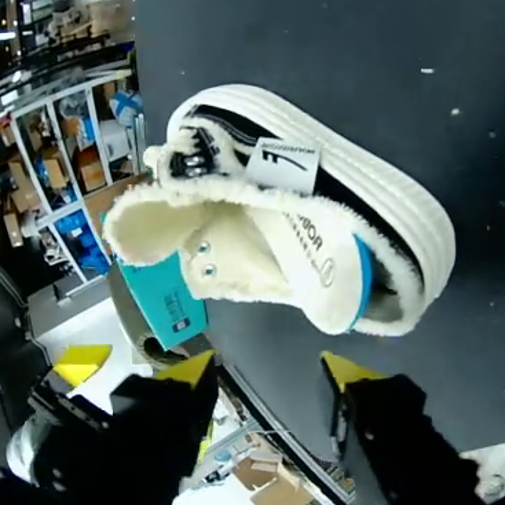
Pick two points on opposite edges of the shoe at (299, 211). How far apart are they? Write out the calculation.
Physical size ≈ 11.5 cm
Opposite edges: (245, 300), (344, 139)
Apparent size = √((344 − 245)² + (300 − 139)²) = 189 px
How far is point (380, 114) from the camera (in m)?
0.132
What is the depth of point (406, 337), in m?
0.184
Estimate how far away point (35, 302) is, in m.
3.335
